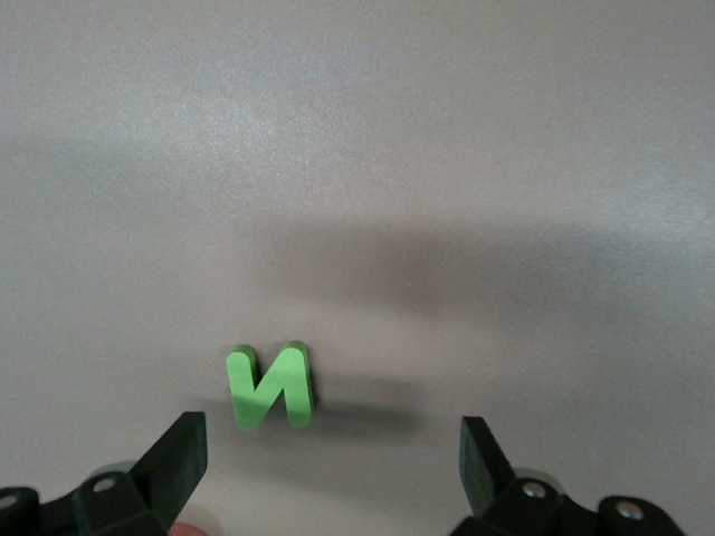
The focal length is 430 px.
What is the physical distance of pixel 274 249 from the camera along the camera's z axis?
0.532 feet

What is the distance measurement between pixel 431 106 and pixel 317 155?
4.4 centimetres

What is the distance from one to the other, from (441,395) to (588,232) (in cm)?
8.2

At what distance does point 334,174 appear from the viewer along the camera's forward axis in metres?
0.16

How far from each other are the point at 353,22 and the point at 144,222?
0.343 feet

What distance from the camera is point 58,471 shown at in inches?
7.19

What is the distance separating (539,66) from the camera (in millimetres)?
147

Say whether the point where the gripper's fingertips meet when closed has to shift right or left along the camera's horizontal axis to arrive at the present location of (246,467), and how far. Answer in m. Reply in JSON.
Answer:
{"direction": "left", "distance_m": 0.037}

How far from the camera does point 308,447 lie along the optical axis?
175 mm

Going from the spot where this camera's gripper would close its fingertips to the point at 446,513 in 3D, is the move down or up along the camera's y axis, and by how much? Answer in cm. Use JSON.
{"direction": "down", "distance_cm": 3.7}

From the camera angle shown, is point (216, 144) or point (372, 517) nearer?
point (216, 144)

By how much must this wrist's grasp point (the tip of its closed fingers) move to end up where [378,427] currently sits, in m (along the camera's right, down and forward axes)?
(0.017, -0.001, 0.008)

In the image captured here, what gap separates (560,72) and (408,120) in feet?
0.18

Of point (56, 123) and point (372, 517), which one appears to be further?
point (372, 517)

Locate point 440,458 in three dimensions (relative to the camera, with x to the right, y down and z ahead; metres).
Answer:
(0.032, 0.075, 0.173)

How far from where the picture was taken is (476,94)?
14.9cm

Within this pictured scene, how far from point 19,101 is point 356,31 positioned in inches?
4.93

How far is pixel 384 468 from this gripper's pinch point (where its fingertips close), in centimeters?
2.9

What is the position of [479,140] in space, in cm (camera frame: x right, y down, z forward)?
(4.2, -4.7, 15.2)

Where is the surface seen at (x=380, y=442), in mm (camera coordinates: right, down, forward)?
(8, 68, 174)

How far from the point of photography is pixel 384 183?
15.6 centimetres

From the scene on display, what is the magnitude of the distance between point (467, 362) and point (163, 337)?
119 mm

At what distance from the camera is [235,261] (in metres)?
0.16

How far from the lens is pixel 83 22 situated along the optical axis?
15.1cm
